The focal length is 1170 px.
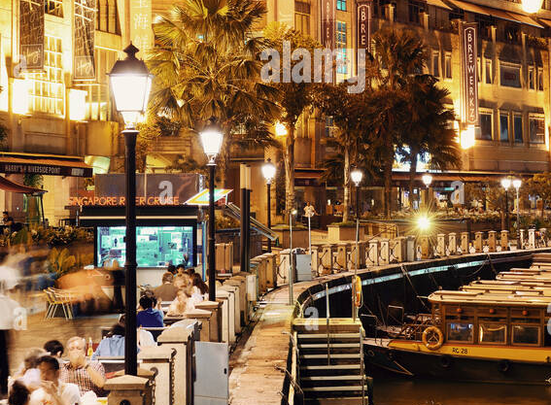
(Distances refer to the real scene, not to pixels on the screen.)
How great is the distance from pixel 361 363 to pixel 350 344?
679mm

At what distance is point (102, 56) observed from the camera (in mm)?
53677

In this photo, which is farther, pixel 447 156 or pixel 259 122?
pixel 447 156

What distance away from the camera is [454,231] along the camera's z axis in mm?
62371

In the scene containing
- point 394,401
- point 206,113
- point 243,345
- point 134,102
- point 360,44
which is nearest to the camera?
point 134,102

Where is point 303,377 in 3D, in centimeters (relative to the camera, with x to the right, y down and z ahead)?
(66, 402, 2738)

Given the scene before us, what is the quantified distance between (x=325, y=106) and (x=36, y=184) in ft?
52.4

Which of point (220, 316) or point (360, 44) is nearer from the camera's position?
point (220, 316)

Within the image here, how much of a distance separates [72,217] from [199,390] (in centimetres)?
2551

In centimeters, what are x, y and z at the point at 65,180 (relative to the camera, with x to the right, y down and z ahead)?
(-913, -99, 5136)

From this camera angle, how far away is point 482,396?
122ft

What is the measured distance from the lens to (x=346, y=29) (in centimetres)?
7383

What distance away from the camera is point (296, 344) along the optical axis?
27.5 m

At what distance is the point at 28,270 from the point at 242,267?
580 centimetres

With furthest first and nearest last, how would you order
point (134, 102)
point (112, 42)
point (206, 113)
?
1. point (112, 42)
2. point (206, 113)
3. point (134, 102)

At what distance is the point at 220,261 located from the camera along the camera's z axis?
34520 mm

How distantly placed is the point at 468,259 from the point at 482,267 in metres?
2.69

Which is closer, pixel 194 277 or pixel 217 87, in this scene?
pixel 194 277

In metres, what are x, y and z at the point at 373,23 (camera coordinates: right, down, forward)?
(6.42, -11.69, 75.91)

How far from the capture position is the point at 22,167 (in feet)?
148

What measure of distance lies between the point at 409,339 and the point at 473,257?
1692 centimetres

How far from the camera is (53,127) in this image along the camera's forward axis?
48911 millimetres

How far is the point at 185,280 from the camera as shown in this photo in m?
24.4
